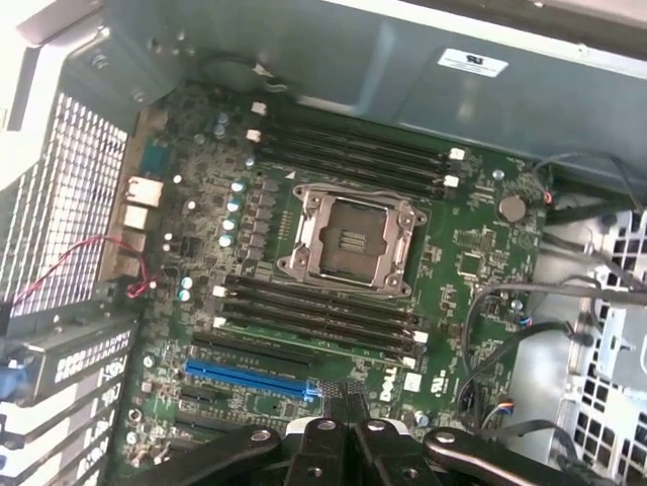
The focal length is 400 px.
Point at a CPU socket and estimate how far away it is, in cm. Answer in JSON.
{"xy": [354, 235], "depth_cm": 30.4}
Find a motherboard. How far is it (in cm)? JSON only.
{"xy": [325, 245], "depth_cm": 30.2}
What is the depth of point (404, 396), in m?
0.306
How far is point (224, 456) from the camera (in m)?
0.083
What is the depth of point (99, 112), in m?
0.226
